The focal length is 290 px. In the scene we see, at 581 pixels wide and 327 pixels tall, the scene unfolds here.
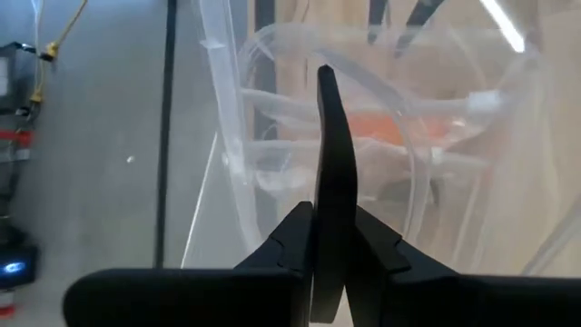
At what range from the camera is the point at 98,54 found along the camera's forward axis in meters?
1.995

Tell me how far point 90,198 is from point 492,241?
2.142m

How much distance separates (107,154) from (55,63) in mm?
1055

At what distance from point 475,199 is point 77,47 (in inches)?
106.06

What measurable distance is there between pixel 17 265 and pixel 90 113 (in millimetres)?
1092

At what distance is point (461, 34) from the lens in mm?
286

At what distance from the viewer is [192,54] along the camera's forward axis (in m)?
1.611

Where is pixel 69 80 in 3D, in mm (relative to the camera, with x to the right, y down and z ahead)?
(-1620, -626, 2103)

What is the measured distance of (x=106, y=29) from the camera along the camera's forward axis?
6.534 ft

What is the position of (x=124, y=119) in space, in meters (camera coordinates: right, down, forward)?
(-1.028, -0.290, 1.783)

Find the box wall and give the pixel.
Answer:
(271, 118)

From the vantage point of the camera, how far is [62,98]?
2113 millimetres

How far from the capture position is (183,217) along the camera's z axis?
1481mm

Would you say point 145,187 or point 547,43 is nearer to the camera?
point 547,43

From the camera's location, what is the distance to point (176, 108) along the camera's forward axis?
63.22 inches

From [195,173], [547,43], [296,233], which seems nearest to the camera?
[296,233]

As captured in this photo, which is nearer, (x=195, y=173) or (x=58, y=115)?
(x=195, y=173)

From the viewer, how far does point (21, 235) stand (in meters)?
2.105
